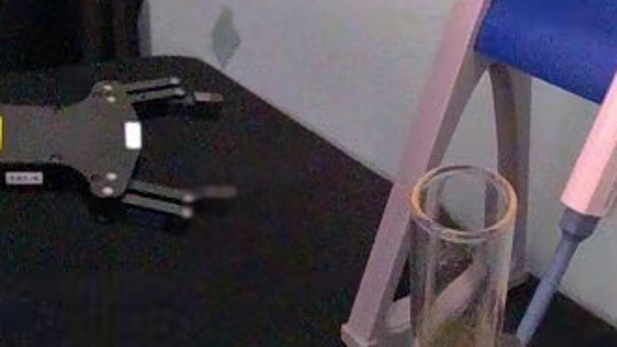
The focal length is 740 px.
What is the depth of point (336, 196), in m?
0.654
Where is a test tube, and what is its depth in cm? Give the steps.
Location: (463, 206)
Edge pixels: (412, 333), (497, 336)
Size in the image = sqrt((497 - 412)**2 + (336 - 333)**2) = 85 px
Physical size ~ 1.5 cm
Distance from the camera = focal length * physical size / size in the image = 740 * 1.5 / 85 = 13.1 cm
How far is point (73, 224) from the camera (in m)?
0.571
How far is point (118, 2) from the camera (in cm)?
98.5
